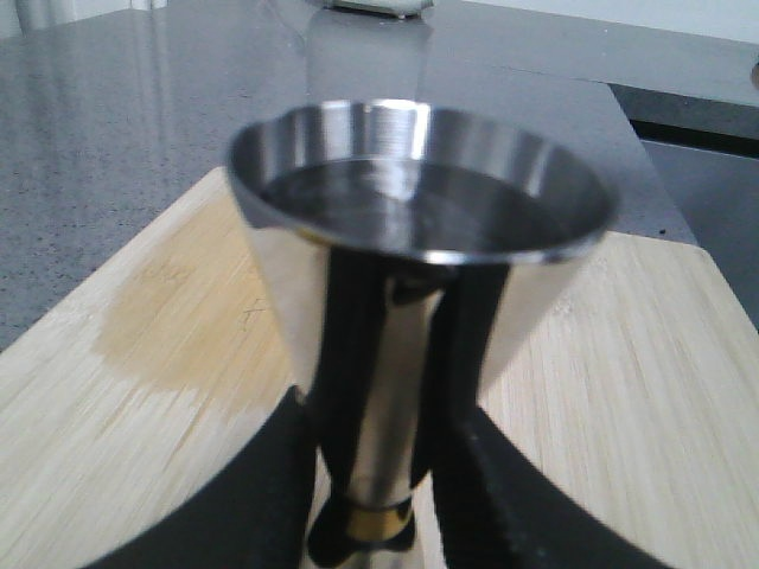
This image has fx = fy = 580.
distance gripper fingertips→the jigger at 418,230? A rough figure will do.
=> 4 centimetres.
